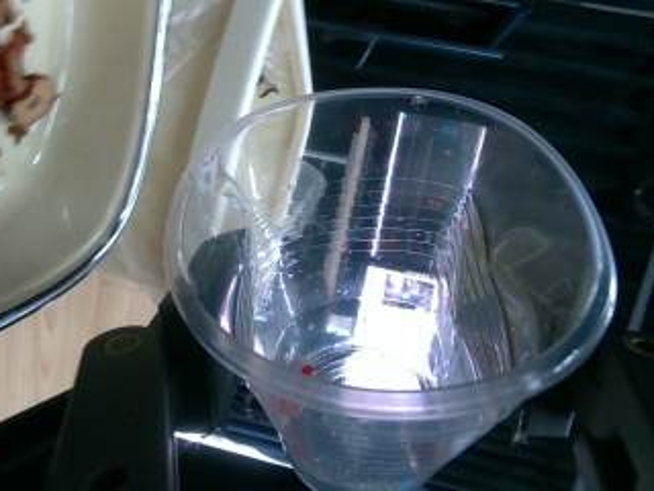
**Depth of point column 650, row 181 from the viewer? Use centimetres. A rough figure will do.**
Measured from the camera, point column 650, row 181 is 193 cm away.

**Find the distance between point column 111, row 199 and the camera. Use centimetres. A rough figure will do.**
Point column 111, row 199 is at a depth of 13 cm.

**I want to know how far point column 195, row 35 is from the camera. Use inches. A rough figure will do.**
Point column 195, row 35 is at a depth of 7 in.

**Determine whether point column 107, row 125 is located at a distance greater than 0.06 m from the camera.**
yes

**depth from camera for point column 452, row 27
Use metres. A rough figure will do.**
From the viewpoint of this photo, point column 452, row 27 is 1.49 m away.

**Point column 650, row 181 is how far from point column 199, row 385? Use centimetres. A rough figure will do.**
In the real scene, point column 199, row 385 and point column 650, row 181 are separated by 234 cm, point to point.

